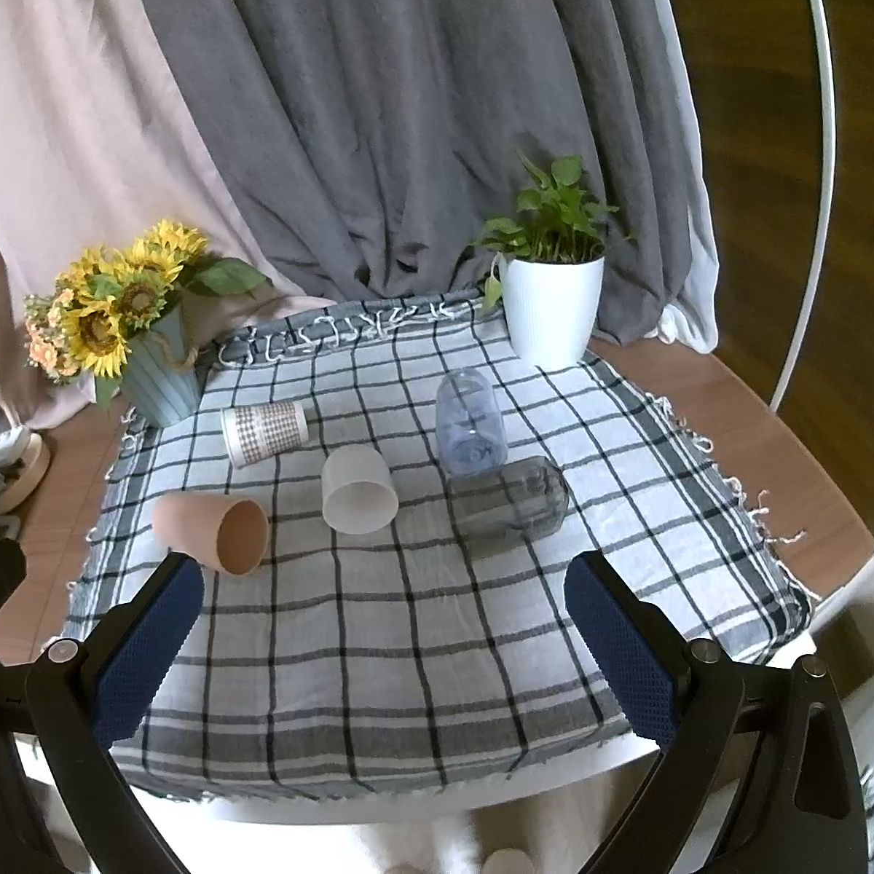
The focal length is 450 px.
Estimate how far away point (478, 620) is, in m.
0.33
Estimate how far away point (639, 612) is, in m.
0.08
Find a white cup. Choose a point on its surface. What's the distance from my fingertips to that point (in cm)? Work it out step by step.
Where the fingertips would meet: at (386, 551), depth ≈ 12.9 cm
White cup: at (362, 504), depth ≈ 39.5 cm
Forward = object depth - fingertip depth = 39.5 - 12.9 = 26.6 cm
Right of the fingertips ≈ -1.9 cm
Down from the fingertips ≈ 3.2 cm
Straight-line distance = sqrt(forward^2 + right^2 + down^2) = sqrt(26.6^2 + (-1.9)^2 + 3.2^2) = 26.9 cm
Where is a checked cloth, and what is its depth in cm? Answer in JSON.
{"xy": [382, 661], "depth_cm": 31.3}
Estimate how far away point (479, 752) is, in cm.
24.6
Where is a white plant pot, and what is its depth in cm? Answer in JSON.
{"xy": [552, 303], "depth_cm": 49.6}
